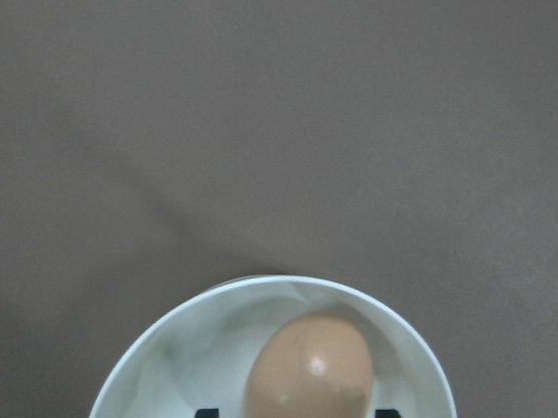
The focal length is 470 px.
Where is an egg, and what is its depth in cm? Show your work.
Pixel: (311, 369)
Edge pixels: (254, 365), (372, 365)
Apparent size = 372 - 254 = 118 px
Real size ≈ 4.1 cm
Distance from the camera = focal length · real size / apparent size = 470 · 4.1 / 118 = 16.3 cm
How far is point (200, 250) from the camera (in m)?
0.184
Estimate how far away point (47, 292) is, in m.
0.178
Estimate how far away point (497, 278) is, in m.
0.201
